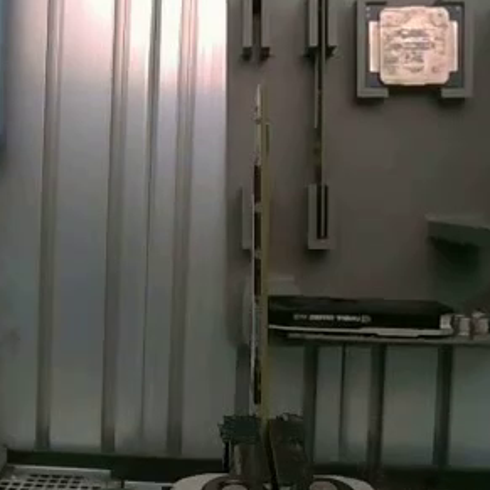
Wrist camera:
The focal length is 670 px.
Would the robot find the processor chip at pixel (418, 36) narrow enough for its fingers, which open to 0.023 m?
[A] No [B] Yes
A
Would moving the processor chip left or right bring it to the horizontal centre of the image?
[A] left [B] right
A
